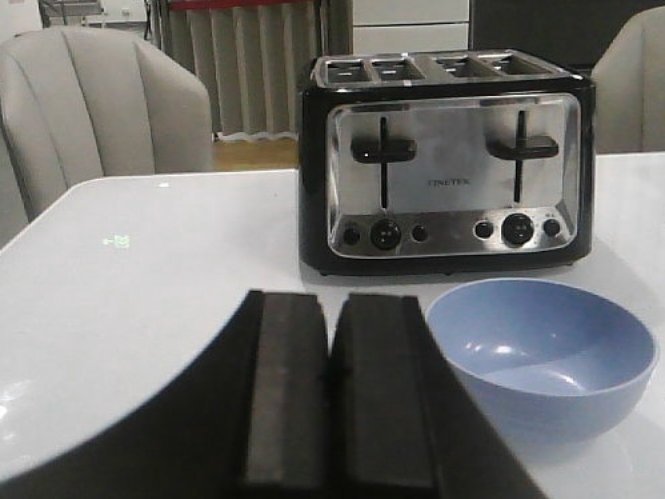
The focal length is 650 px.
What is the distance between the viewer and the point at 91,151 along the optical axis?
5.139ft

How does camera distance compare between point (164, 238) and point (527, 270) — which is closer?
point (527, 270)

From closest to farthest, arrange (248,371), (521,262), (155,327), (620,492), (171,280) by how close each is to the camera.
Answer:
1. (248,371)
2. (620,492)
3. (155,327)
4. (521,262)
5. (171,280)

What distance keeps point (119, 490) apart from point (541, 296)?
432 mm

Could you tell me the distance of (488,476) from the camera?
0.246ft

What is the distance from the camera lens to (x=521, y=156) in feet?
1.730

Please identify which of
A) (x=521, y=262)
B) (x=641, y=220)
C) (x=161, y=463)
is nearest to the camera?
(x=161, y=463)

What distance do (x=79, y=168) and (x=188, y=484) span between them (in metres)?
1.599

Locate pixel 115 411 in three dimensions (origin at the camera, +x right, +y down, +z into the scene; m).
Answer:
(-0.143, 0.105, 0.443)

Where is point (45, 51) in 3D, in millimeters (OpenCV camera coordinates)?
(-640, -442, 1437)

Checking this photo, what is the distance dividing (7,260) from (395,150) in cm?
42.4

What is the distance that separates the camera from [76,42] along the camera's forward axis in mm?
1502

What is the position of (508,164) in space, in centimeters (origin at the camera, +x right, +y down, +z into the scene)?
(15.1, -7.3, 55.6)

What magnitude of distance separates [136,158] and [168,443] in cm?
165.9

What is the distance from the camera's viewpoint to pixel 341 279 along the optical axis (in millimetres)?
606

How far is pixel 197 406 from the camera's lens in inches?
3.19

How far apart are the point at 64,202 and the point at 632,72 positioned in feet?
4.531

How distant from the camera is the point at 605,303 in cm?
43.7

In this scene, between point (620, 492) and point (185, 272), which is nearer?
point (620, 492)

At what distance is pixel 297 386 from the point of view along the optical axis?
0.090 m

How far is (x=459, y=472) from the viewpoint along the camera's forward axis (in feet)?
0.245

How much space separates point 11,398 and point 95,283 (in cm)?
17.5

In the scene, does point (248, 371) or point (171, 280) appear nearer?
point (248, 371)
